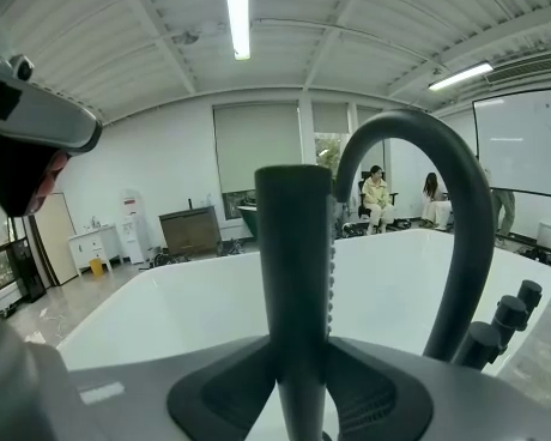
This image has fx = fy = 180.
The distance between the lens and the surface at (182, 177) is 3.01 metres.
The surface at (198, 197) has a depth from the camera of 3.08 metres.
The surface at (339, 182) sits 0.22 metres from the camera.
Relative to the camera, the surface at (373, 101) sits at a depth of 3.04 metres.
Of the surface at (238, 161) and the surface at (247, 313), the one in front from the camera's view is the surface at (247, 313).
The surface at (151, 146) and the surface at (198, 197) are 1.27 metres apart.
